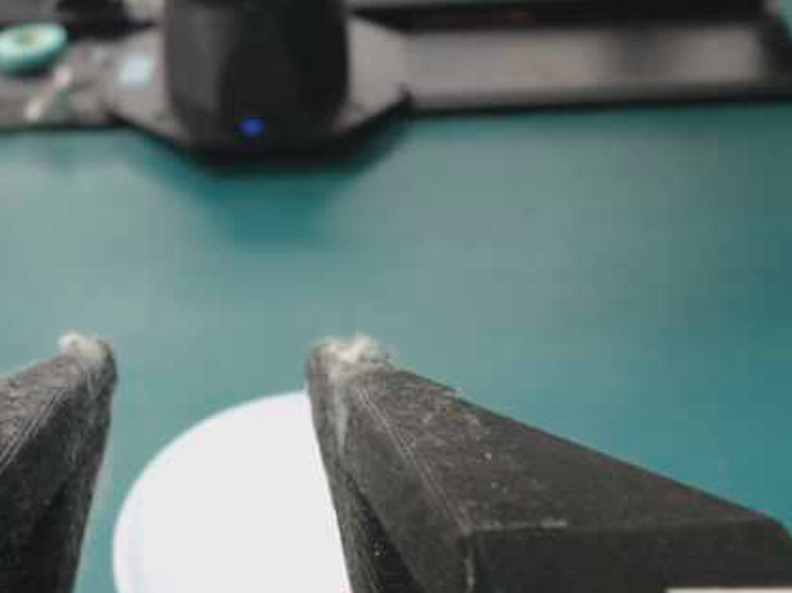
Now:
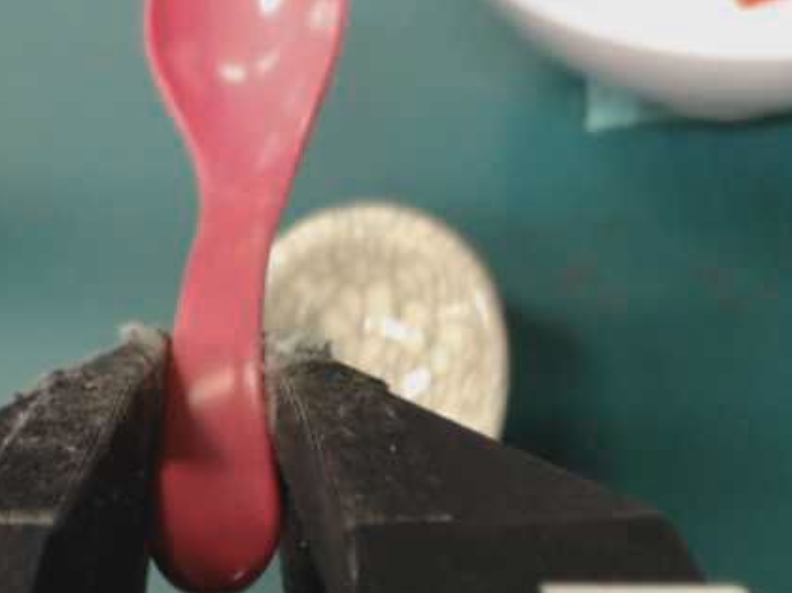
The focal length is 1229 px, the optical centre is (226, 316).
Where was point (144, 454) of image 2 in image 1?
on the gripper
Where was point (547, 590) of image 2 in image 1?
on the gripper
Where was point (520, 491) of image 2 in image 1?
on the gripper
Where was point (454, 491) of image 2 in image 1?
on the gripper
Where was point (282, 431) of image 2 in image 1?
on the gripper
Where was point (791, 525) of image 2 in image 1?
out of view
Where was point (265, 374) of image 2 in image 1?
moved
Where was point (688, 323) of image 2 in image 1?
out of view
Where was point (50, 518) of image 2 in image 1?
on the gripper
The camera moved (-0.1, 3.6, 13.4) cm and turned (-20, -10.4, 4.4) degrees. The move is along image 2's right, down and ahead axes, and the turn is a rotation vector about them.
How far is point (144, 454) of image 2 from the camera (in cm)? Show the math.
Same point in image 1: it moves with the camera, so can't triangulate
Depth by eye ≈ 13.9 cm
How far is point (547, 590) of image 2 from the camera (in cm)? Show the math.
Same point in image 1: it moves with the camera, so can't triangulate
Depth by eye ≈ 7.8 cm
